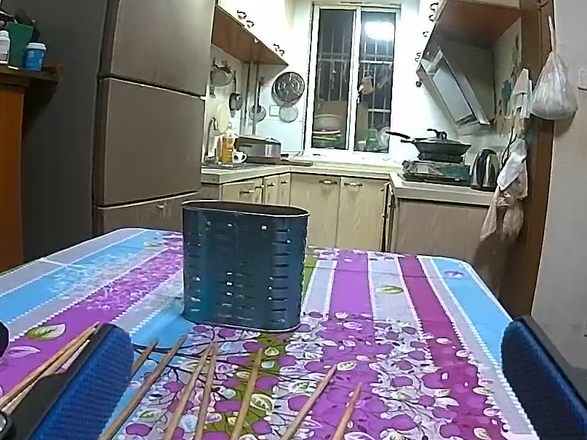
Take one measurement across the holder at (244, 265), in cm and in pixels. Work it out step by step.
Actual size ~ 14.4 cm
Edge pixels: (183, 261), (303, 271)
Size in the image = sqrt((303 - 183)**2 + (271 - 261)**2) = 120 px
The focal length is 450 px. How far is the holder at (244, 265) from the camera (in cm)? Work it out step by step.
Distance from the camera = focal length * actual size / size in the image = 450 * 14.4 / 120 = 54.0 cm
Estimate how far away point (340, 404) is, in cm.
36.8
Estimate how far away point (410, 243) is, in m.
1.938
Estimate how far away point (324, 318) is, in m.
0.567
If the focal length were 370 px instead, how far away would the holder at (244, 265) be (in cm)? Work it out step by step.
Distance from the camera = focal length * actual size / size in the image = 370 * 14.4 / 120 = 44.4 cm
